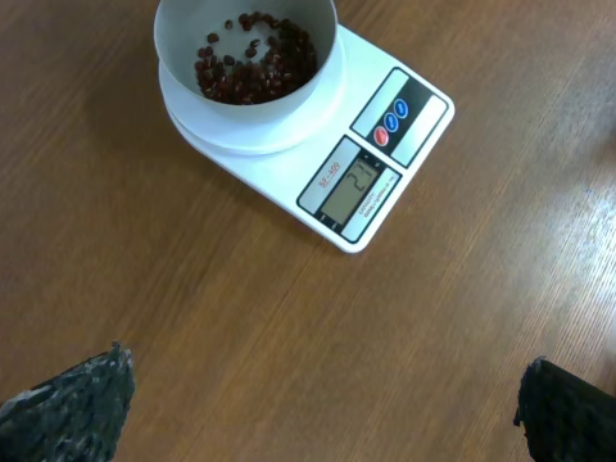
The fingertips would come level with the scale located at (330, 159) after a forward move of 9.4 inches.
